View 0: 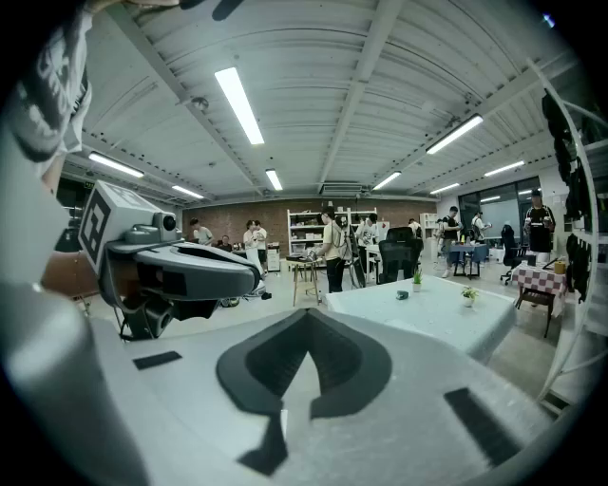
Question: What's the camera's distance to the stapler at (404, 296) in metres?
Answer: 0.59 meters.

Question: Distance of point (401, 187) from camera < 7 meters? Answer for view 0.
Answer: Yep.

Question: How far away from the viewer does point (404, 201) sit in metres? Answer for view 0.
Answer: 4.75 meters.

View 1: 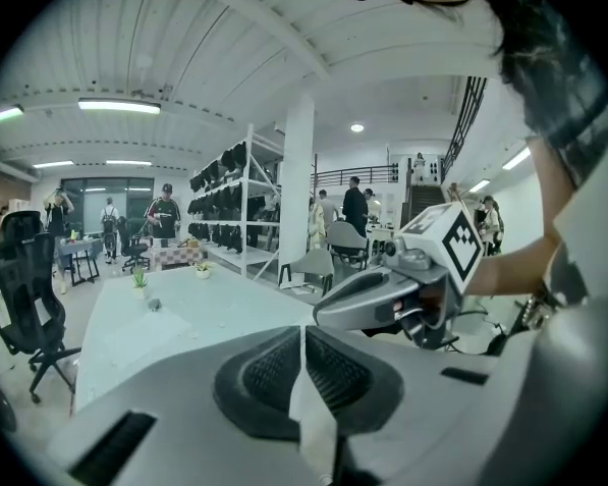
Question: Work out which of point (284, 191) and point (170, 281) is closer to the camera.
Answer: Point (170, 281).

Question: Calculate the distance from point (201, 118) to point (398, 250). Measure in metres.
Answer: 3.25 meters.

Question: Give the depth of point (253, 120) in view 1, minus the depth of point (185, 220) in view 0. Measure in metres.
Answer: -2.58 meters.

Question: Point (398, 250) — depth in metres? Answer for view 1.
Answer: 0.17 meters.

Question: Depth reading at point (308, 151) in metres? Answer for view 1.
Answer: 1.66 meters.

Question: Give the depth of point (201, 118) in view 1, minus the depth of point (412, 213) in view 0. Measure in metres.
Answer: -2.86 meters.

